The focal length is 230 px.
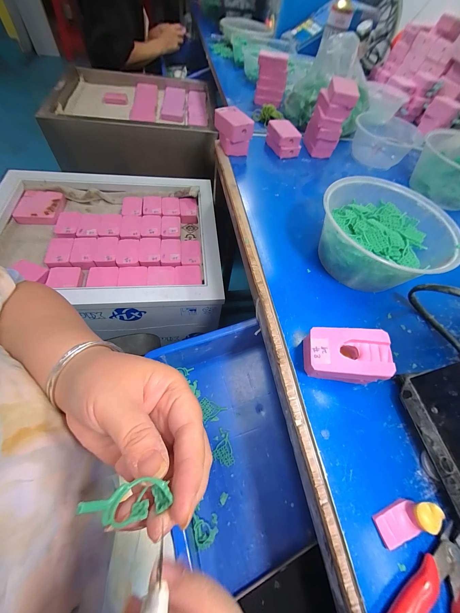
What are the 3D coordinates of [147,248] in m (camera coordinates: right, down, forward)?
(-0.187, -0.133, 0.531)

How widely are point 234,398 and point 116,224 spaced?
0.470 m

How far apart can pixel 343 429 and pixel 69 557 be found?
0.223m

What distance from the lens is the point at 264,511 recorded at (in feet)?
0.974

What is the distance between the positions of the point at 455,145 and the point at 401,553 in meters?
0.721

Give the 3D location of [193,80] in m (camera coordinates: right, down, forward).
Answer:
(-0.139, -0.870, 0.898)

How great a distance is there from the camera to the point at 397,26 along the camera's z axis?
793mm

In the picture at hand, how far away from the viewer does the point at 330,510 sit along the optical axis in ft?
0.631

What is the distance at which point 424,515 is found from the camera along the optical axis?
0.595ft

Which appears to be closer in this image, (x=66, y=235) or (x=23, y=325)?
(x=23, y=325)

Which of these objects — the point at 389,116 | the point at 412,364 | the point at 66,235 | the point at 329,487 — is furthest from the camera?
the point at 389,116

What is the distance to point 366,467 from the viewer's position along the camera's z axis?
0.207m

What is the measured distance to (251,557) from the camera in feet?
0.908

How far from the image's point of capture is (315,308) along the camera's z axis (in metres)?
0.294

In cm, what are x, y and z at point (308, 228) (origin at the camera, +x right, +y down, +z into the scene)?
(12.5, -12.4, 37.4)

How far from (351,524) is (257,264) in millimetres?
276

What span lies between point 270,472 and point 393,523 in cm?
15.9

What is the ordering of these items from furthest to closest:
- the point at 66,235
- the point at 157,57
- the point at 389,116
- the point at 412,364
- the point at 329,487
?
1. the point at 157,57
2. the point at 389,116
3. the point at 66,235
4. the point at 412,364
5. the point at 329,487

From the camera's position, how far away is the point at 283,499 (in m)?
0.301

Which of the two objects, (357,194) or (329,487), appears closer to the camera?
(329,487)

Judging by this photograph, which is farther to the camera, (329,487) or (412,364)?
(412,364)

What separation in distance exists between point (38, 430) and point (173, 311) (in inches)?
13.35

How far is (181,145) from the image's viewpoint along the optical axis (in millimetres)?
706
